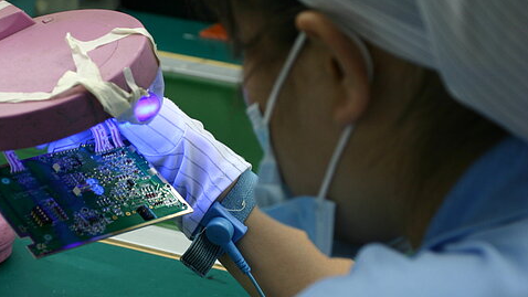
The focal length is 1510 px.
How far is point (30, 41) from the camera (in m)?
1.250
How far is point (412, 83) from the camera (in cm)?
98.6
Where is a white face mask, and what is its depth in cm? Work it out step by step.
Location: (271, 173)
Endpoints: (299, 32), (324, 253)
Size in the image = √((324 - 299)² + (253 - 32)²) = 222 px
True size ≈ 16.2 cm
Depth = focal length × true size / size in the image = 1510 × 16.2 / 222 = 110.2 cm
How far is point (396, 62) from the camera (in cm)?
98.7
